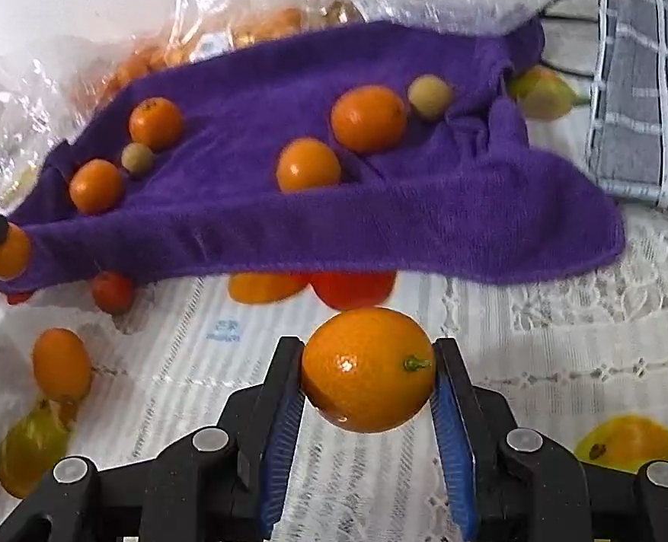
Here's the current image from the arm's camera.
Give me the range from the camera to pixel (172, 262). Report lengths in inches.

9.1 inches

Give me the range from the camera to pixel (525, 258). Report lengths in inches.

6.5 inches

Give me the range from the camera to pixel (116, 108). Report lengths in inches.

14.8 inches

